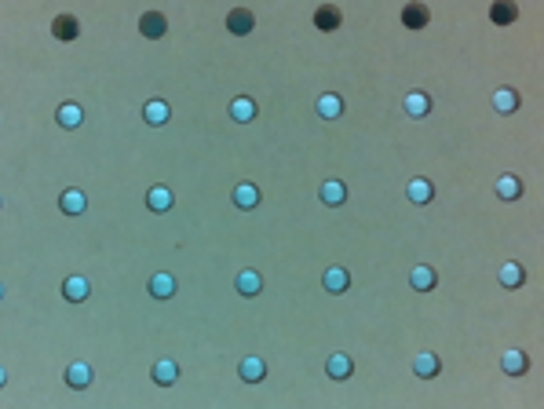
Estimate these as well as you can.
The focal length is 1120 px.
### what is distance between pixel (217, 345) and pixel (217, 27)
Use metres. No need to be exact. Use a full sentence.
The estimated distance from pixel (217, 27) to pixel (217, 345) is 0.09 metres.

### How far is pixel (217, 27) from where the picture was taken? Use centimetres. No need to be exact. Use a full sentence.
Pixel (217, 27) sits 33 centimetres from the camera.

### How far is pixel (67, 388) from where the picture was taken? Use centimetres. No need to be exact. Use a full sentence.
In this image, the depth of pixel (67, 388) is roughly 32 centimetres.

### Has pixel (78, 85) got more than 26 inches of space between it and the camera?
Nope

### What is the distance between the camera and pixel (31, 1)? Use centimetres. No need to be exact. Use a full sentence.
The range from the camera to pixel (31, 1) is 33 centimetres.

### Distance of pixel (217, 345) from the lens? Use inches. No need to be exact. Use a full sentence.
The camera sees pixel (217, 345) at a depth of 13 inches.

